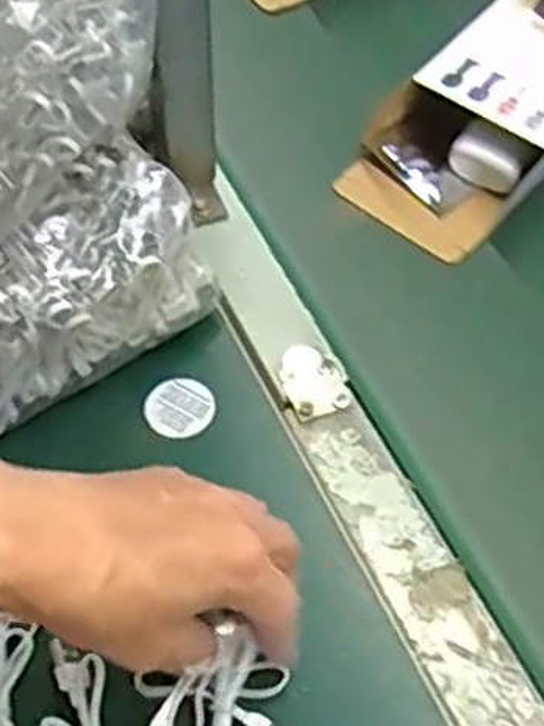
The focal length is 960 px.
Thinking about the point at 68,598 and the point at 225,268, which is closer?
the point at 68,598

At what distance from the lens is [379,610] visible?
431mm

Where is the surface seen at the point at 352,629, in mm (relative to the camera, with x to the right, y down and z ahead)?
(36, 118, 427)

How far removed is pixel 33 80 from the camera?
0.401 m

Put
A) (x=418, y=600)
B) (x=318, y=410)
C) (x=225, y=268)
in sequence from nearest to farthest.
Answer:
(x=418, y=600) < (x=318, y=410) < (x=225, y=268)

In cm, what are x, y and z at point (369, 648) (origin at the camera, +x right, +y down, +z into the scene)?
(4.3, 12.6, 42.4)

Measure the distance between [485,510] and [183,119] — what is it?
0.334 meters

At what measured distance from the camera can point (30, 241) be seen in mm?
436

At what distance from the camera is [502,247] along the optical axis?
2.087 feet

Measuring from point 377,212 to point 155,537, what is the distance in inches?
12.17

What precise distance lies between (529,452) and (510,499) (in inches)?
1.37

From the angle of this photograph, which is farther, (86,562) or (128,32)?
(128,32)

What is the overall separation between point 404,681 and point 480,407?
0.919 ft

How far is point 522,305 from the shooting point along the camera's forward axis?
64.0 cm

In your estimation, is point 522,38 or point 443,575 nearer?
point 443,575

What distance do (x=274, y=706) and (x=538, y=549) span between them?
298 mm

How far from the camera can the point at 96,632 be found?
1.049 feet

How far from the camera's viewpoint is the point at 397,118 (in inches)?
23.51

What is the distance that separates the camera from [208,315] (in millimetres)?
512

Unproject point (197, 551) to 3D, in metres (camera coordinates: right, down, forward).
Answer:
(-0.026, 0.065, 0.335)

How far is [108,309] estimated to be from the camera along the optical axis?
1.506 feet

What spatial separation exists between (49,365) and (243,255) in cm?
14.0

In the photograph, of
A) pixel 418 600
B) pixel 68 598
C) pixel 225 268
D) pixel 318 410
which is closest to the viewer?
pixel 68 598
